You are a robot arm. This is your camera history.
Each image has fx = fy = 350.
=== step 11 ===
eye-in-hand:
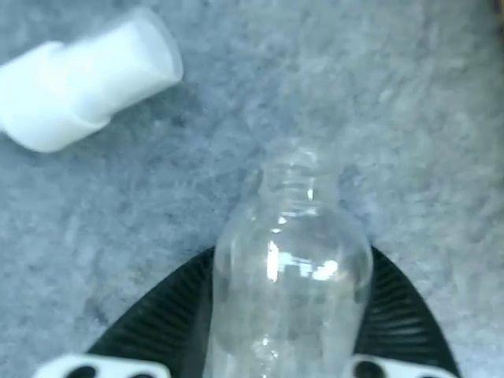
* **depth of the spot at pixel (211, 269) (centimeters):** 10.8
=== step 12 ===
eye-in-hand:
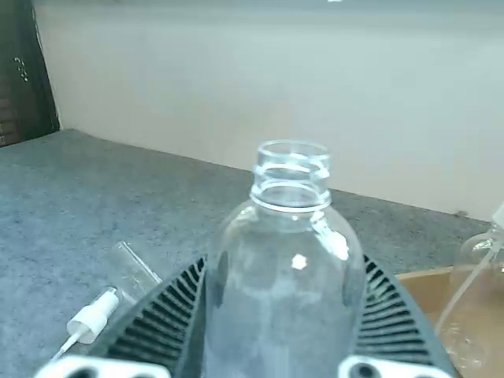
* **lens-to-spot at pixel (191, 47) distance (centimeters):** 51.8
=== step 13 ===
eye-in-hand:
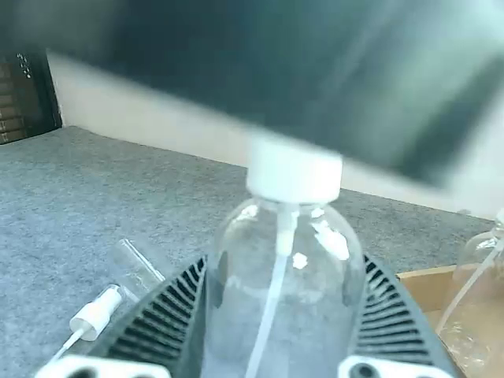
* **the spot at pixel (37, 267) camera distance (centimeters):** 33.9
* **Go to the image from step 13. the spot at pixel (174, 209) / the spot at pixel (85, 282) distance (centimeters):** 14.0
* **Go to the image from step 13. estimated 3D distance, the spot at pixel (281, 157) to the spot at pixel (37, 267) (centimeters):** 34.3
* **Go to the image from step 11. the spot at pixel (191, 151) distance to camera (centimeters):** 10.0
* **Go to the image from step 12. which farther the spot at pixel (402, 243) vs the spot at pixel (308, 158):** spot at pixel (402, 243)
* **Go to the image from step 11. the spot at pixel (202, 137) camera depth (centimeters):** 9.8
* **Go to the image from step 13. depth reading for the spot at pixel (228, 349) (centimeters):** 10.2
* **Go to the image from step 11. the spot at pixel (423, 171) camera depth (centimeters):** 10.0
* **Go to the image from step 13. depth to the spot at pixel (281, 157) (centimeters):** 8.8
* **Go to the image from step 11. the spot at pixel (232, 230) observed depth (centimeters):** 10.4
